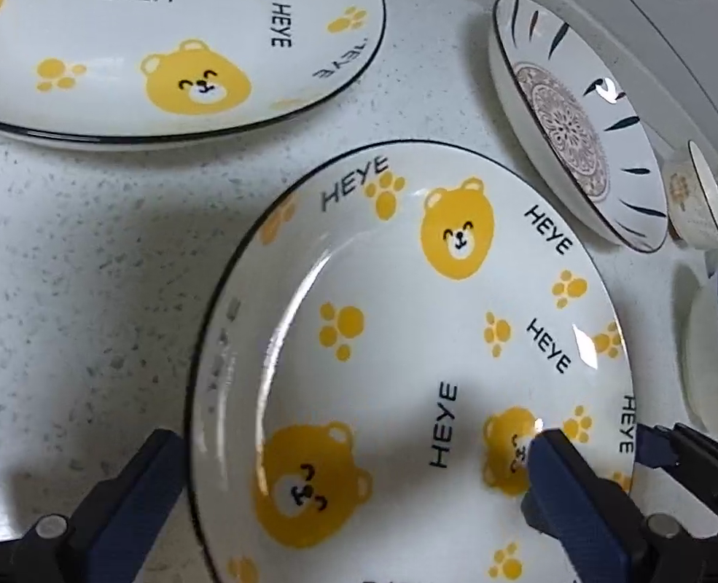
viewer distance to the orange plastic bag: Not in frame
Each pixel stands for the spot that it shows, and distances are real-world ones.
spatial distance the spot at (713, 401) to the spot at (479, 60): 34.5 cm
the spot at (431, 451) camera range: 16.2 cm
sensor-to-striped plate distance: 31.6 cm
